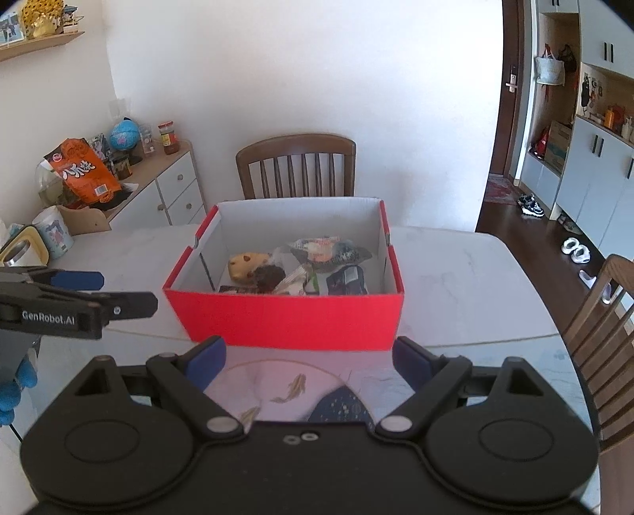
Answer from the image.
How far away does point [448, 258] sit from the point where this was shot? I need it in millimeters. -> Its depth is about 493 millimeters.
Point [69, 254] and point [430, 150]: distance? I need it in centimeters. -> Roughly 130.7 centimeters in a straight line.
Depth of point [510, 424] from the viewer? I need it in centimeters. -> Approximately 4.8 centimeters.
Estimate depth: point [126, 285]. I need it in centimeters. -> The camera is 49.4 centimeters from point [126, 285].
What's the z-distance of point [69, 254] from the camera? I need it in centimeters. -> About 60.6 centimeters from the camera.
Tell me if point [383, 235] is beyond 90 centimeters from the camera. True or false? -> False
